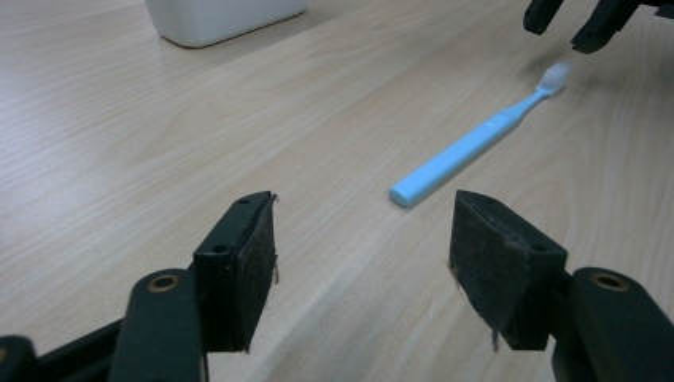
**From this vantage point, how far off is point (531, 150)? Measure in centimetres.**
20.3 cm

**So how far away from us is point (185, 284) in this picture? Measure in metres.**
0.064 m

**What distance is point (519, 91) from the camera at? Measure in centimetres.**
24.9 cm

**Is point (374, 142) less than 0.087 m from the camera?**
no

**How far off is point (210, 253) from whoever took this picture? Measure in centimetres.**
6.7 cm

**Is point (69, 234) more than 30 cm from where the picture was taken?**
no

